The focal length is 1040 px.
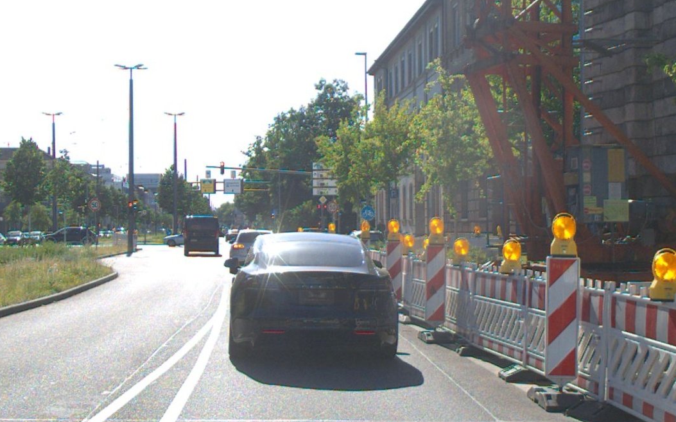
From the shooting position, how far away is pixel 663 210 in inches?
597

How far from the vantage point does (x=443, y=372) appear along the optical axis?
1129cm

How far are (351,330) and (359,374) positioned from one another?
51 centimetres

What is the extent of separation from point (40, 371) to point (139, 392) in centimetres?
174

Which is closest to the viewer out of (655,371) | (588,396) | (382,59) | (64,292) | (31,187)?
(655,371)

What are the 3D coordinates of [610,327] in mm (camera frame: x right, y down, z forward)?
(2350, 961, 9002)

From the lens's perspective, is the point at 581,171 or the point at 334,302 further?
the point at 581,171

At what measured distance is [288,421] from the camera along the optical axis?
26.9ft

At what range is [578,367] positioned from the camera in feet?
30.7

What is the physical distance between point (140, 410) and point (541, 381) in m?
4.36

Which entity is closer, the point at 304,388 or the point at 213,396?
the point at 213,396

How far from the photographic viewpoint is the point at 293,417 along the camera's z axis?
8444 mm

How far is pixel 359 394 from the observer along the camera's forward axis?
9.65 meters

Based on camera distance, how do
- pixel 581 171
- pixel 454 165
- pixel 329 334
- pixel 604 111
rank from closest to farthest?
pixel 329 334
pixel 581 171
pixel 604 111
pixel 454 165

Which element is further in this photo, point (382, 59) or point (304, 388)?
point (382, 59)

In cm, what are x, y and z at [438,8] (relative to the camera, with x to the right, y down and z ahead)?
(499, -964, 5197)

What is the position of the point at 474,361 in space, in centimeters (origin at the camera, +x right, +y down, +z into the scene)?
(161, 170, 1228)

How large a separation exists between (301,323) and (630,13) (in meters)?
8.46

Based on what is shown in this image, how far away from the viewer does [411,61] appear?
60.6m

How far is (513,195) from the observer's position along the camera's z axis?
16.0 m

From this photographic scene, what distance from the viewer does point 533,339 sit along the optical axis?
35.9ft

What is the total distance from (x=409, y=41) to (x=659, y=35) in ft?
148

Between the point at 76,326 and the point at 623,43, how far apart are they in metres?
9.21
